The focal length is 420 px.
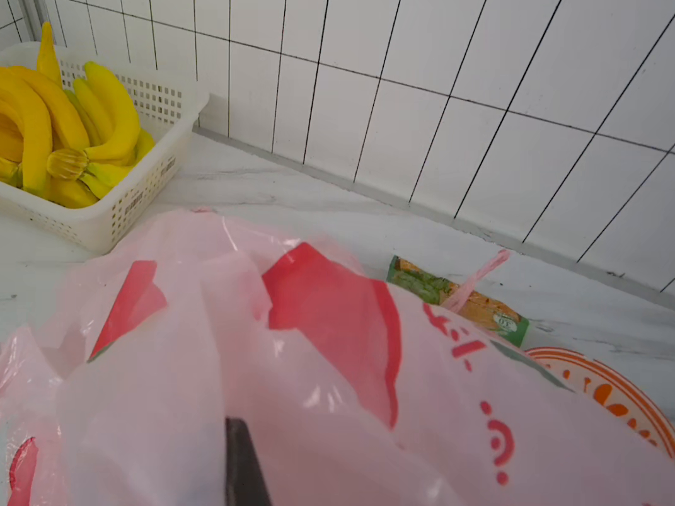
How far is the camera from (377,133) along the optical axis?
0.569m

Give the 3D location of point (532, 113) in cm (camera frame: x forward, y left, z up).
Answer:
(50.4, -19.5, 13.9)

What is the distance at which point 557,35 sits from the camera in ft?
1.481

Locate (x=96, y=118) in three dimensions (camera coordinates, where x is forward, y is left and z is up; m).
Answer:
(0.478, 0.308, 0.162)

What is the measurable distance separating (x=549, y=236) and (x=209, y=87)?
480mm

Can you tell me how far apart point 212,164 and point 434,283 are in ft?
1.032

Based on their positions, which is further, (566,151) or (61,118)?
(566,151)

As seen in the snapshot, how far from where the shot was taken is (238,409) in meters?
0.131

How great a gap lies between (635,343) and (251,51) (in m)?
0.513

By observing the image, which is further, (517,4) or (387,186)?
(387,186)

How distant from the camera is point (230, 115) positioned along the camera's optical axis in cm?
62.3

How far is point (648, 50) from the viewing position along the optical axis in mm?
443

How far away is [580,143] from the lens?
0.509 meters

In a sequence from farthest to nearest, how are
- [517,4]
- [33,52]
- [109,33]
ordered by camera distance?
[109,33] > [33,52] > [517,4]

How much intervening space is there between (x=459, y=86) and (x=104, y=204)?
1.304 feet

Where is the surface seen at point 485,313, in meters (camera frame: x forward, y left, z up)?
(0.471, -0.133, -0.051)

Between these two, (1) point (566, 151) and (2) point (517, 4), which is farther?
(1) point (566, 151)

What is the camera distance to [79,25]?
602mm

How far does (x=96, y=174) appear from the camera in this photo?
1.382ft

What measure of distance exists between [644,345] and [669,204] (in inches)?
5.23

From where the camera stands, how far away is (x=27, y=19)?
0.602m

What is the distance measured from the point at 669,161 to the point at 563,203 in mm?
91

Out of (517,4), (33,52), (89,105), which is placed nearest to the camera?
(517,4)
